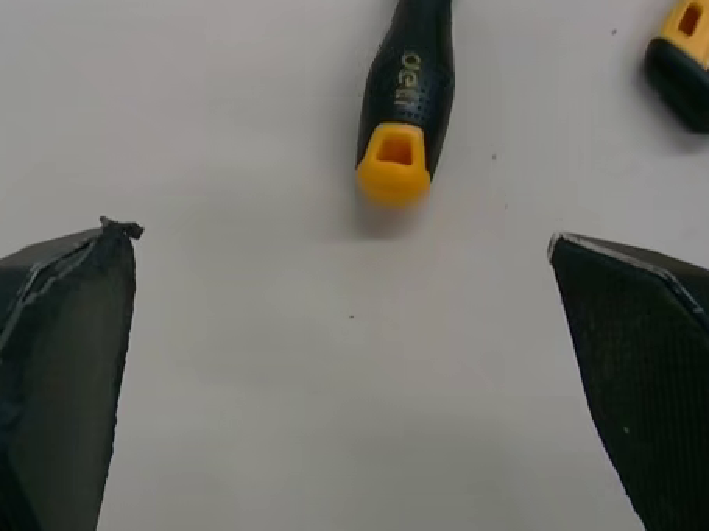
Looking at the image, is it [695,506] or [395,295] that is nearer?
[695,506]

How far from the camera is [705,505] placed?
0.220 feet

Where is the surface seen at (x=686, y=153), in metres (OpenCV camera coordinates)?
(0.086, -0.029, 0.164)

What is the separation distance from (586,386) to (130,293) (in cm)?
7.2

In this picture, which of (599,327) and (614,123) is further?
(614,123)

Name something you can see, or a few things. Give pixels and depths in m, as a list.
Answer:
- black-handled screwdriver (407, 70): 0.149 m

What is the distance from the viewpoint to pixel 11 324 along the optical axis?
5.9 cm

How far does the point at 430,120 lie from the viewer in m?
0.147

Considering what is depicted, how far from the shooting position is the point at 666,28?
161 mm

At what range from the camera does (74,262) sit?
0.236 feet

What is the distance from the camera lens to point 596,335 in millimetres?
89

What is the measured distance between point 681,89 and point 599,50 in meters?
0.027

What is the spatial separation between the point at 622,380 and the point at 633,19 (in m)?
0.134

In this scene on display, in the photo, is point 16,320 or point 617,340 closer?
point 16,320

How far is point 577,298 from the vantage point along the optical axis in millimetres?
94

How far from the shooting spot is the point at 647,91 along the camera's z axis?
0.557 ft

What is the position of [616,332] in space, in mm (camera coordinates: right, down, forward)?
(34, 9, 83)
